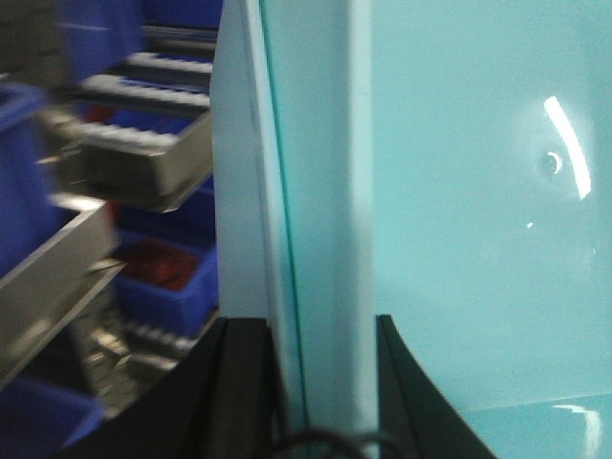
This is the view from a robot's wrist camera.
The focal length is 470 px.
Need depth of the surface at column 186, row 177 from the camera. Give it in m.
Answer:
0.696
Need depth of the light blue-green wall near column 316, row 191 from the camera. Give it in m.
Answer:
0.101
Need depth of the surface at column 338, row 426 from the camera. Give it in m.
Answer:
0.090
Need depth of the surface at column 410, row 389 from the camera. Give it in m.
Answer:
0.081
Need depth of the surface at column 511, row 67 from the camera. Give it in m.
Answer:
0.227
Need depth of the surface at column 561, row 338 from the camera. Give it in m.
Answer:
0.238
